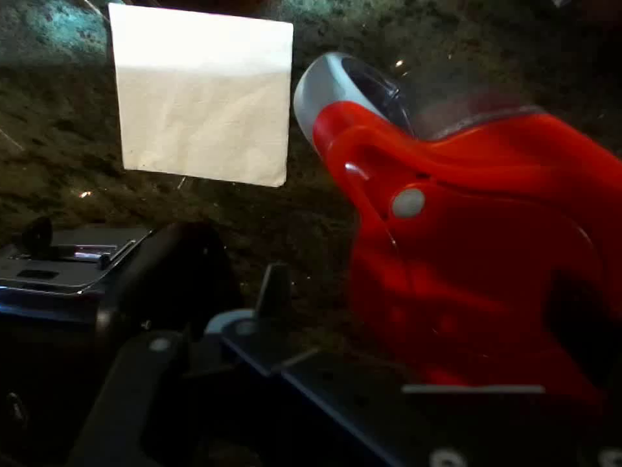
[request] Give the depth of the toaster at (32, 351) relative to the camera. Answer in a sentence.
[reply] The depth is 375 mm.
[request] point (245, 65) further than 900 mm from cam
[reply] no
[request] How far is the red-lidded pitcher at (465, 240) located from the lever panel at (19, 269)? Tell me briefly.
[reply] About 379 mm apart.
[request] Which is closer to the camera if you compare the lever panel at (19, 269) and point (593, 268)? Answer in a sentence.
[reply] That would be point (593, 268).
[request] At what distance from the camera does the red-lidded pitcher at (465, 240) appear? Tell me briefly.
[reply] 205 mm or so.
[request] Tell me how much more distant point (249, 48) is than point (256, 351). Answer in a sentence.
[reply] My estimate is 312 mm.
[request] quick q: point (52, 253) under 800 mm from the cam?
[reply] yes
